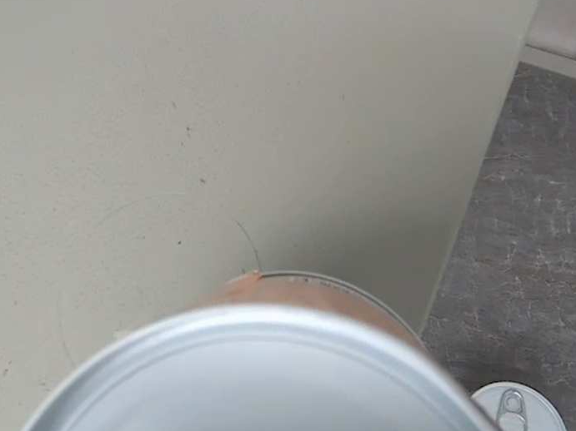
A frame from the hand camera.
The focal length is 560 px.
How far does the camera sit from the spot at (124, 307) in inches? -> Roughly 6 in.
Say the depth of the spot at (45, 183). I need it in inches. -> Roughly 7 in.
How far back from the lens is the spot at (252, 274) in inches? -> Roughly 6 in.
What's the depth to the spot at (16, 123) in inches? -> Roughly 7 in.
